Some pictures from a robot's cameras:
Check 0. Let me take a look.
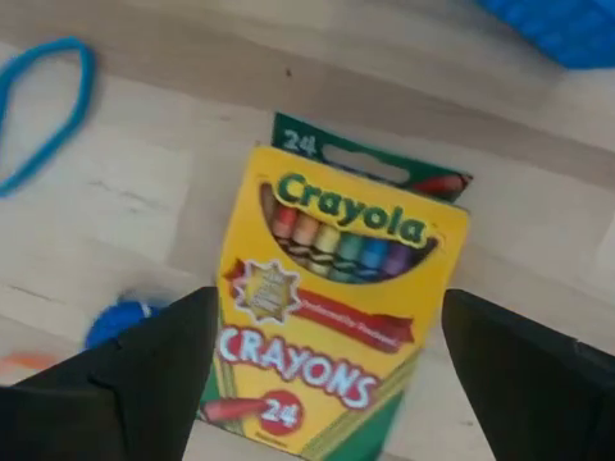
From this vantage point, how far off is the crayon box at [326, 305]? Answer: 13.6 centimetres
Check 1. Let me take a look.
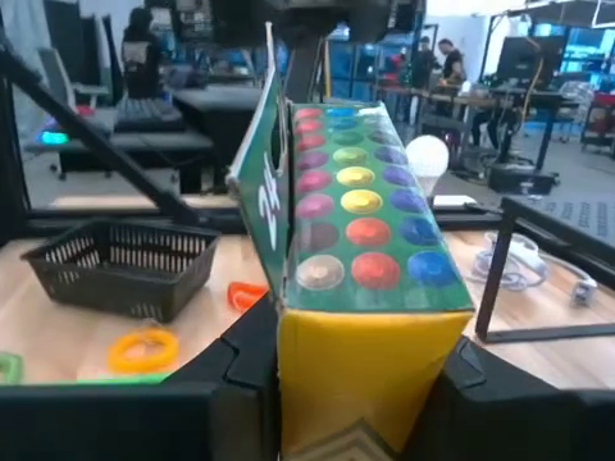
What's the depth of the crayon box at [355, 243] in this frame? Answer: 6.5 centimetres
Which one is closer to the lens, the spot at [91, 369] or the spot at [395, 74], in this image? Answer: the spot at [91, 369]
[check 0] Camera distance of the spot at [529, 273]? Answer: 15.1 centimetres
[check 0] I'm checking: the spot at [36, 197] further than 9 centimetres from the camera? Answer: yes
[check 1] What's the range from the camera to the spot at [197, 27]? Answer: 28.5 centimetres
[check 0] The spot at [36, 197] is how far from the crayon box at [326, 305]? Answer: 12.7 centimetres
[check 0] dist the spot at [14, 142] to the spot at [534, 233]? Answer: 20.5 centimetres
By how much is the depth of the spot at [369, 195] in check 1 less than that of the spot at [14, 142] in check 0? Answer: 9.0 centimetres
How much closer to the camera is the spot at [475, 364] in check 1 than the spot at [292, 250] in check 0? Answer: 7.0 centimetres
